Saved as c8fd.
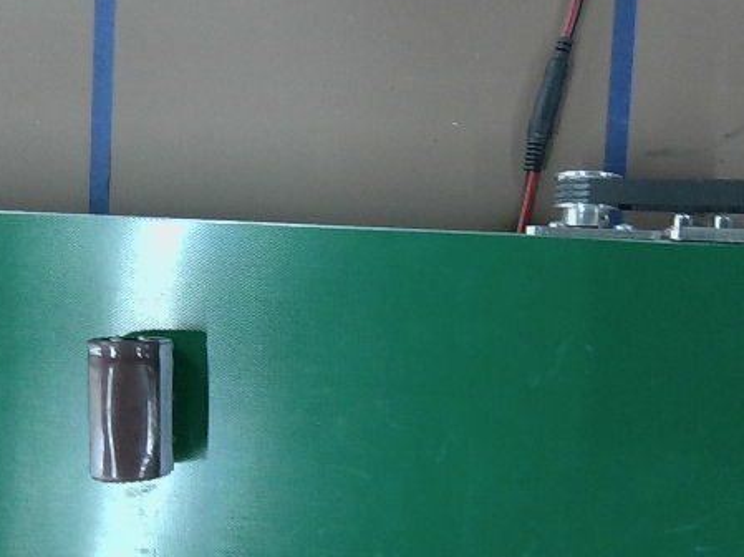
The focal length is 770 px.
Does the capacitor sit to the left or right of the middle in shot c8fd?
left
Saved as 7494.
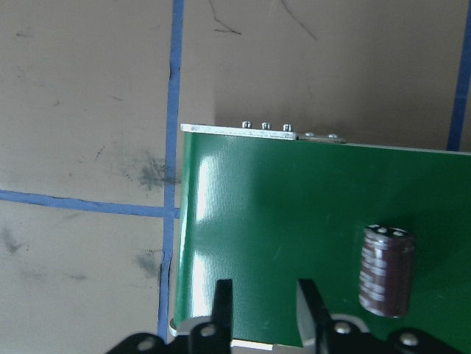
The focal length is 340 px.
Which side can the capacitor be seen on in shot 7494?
right
